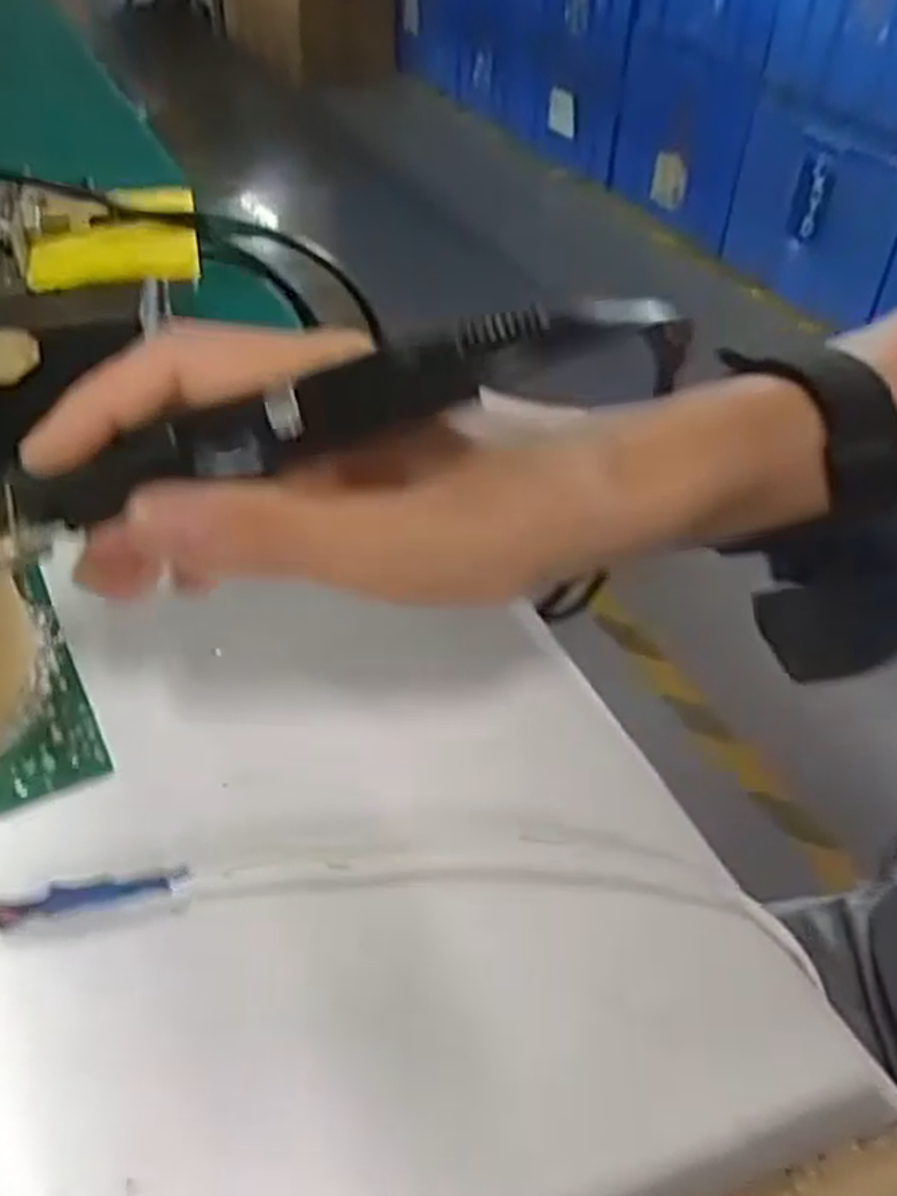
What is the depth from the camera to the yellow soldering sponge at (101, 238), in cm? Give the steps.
Edges: (25, 253), (198, 241)
Real size parallel to the image plane ~ 6.9 cm
Apparent size = sqrt((198 - 25)**2 + (253 - 241)**2) = 173 px
Focal length ~ 970 px
Distance from the camera = focal length * real size / apparent size = 970 * 6.9 / 173 = 38.7 cm
